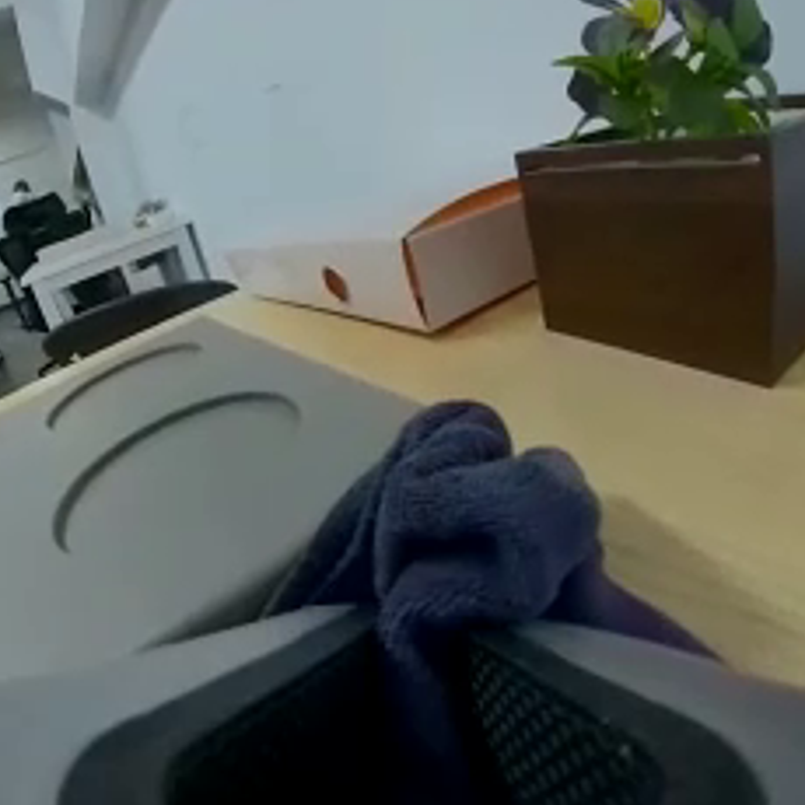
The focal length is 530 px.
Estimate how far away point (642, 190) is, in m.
0.195
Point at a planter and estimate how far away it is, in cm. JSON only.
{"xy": [708, 253], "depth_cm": 18.4}
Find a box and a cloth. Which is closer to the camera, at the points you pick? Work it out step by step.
Box: pixel (428, 274), depth: about 29.8 cm
Cloth: pixel (460, 533), depth: about 10.3 cm
Depths: 10.3 < 29.8
Answer: cloth
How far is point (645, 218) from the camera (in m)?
0.200
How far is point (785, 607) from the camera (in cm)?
10.9
